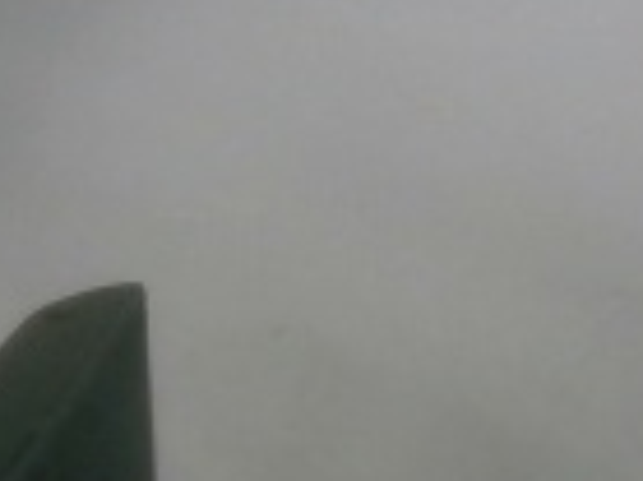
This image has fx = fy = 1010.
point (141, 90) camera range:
211 mm
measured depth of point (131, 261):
182 mm
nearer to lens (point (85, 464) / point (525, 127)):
Point (85, 464)
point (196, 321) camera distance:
172 mm
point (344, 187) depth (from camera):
187 mm
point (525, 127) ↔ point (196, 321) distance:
72 mm
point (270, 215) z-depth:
185 mm
